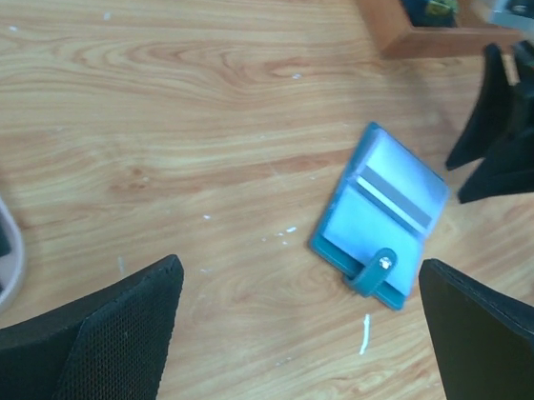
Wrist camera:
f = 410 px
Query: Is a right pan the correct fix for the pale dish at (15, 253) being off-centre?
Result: No.
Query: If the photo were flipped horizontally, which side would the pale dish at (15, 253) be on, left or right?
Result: Right.
